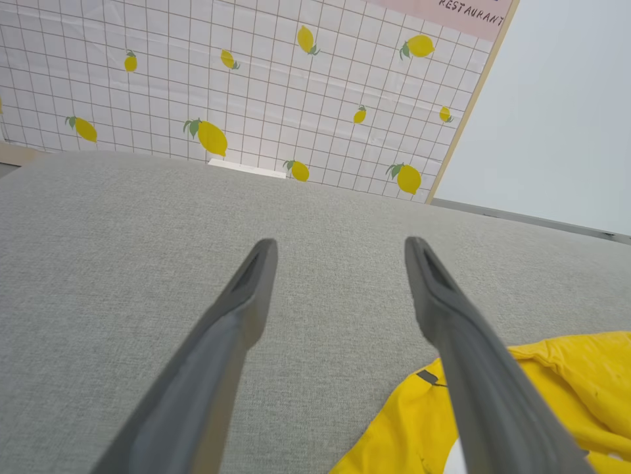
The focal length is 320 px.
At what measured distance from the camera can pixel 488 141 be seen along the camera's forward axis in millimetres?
1073

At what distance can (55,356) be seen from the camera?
18.3 cm

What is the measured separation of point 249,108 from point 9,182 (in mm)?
591

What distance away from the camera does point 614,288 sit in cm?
36.7

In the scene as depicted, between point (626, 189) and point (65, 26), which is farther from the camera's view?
point (626, 189)

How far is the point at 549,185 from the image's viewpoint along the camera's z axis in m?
1.182

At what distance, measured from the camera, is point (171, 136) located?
2.828 feet

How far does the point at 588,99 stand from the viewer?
99.6cm

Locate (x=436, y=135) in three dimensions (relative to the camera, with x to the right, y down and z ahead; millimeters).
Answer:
(343, -289, 877)

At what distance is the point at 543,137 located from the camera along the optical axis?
107.1 cm

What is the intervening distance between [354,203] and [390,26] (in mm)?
572

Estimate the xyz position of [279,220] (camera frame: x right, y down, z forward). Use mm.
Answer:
(-36, -18, 330)

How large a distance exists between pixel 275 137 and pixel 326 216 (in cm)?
58.3

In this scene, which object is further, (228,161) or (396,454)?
(228,161)

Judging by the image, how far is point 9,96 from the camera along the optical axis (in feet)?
2.573

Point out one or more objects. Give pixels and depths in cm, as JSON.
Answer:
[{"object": "lemon-patterned wall panel", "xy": [236, 85], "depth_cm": 79.0}, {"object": "white board", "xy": [598, 112], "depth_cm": 102.0}, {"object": "garment", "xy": [598, 388], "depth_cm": 21.9}]

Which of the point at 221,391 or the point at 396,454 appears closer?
the point at 221,391

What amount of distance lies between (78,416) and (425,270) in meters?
0.185
